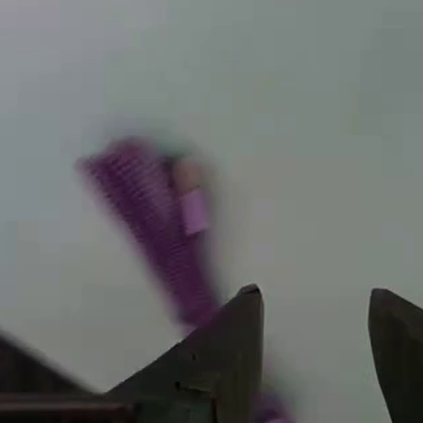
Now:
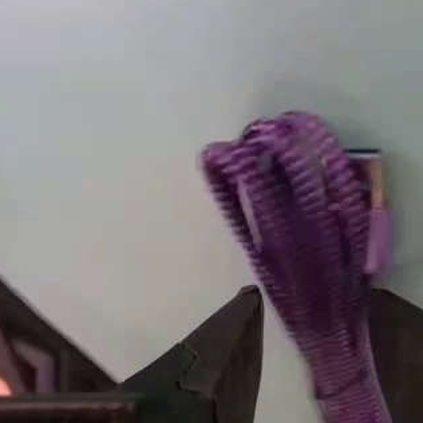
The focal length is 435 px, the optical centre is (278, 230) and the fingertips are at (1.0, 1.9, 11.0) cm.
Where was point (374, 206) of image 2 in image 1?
[183, 191]
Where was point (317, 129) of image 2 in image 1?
[150, 147]
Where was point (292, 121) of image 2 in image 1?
[134, 142]
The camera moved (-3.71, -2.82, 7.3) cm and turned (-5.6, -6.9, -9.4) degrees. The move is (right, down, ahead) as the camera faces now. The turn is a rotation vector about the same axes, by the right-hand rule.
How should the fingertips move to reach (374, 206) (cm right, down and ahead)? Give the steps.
Same point in image 1: (183, 191)
Lens distortion: small
Without the rotation = (183, 191) rotated by (5.6, 6.9, 9.4) degrees = (247, 138)
Parallax in x = 247 - 374 = -127 px
Pixels from centre = 247 - 278 = -31 px
Depth = (focal length × move right - pixels from centre × move ahead) / parallax = (435 × (-3.71) - (-31) × 7.3) / (-127) = (-1613.85 - (-226.3)) / (-127) = -1387.55 / (-127) = 10.9 cm
Right of the camera = (x - centre x) × depth / focal length = (374 - 278) × 10.9 / 435 = 2.4 cm
Down from the camera = (y - centre y) × depth / focal length = (206 - 230) × 10.9 / 435 = -0.6 cm
From the fingertips = (right, down, depth) - fingertips = (2.4, -0.6, 10.9) - (1.0, 1.9, 11.0) = (1.4, -2.5, -0.1) cm
Would closing now pinch that exact spot? no
